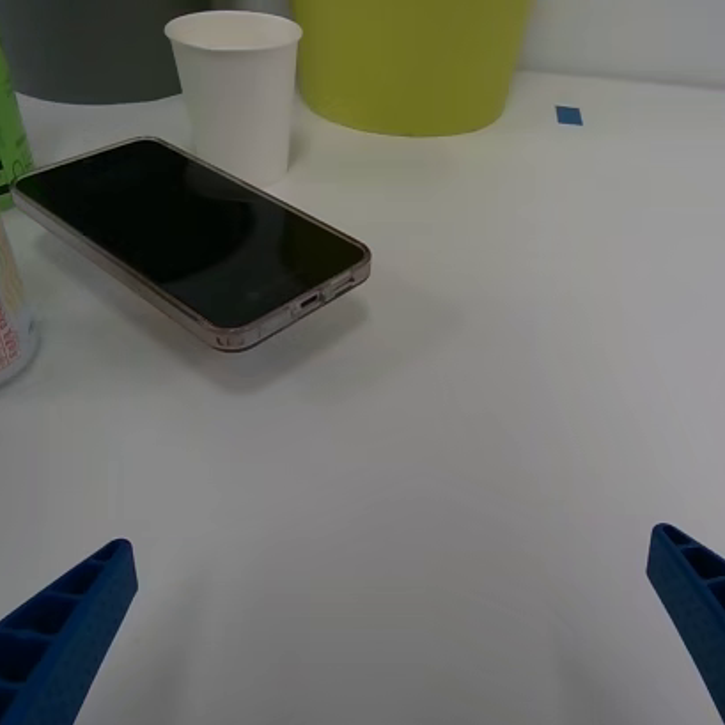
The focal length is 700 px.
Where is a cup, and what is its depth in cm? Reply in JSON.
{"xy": [233, 87], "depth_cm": 35.8}
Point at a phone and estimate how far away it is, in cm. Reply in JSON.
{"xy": [192, 234], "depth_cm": 28.8}
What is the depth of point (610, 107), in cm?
55.8
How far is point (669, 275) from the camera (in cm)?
36.2
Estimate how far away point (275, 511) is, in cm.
22.9
